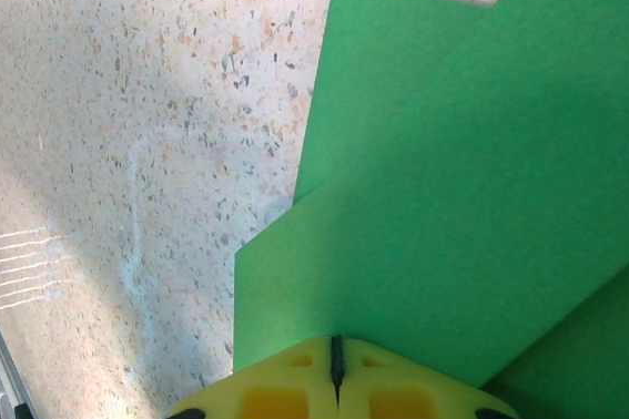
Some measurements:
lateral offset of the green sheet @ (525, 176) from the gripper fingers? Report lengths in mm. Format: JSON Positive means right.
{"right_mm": 24}

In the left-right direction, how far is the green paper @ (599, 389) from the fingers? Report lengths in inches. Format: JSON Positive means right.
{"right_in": 1.4}

